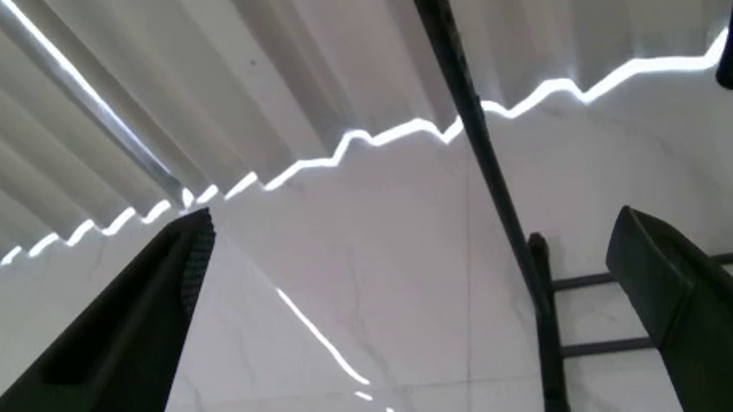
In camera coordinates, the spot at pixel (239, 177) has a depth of 151 cm.
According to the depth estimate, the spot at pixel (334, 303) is 116 cm from the camera.
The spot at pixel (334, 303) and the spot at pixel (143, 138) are 70 cm apart.
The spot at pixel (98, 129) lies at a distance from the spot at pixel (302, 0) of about 66 cm.
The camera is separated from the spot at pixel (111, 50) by 119 cm.
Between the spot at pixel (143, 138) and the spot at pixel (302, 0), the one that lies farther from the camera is the spot at pixel (143, 138).
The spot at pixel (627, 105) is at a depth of 114 cm.
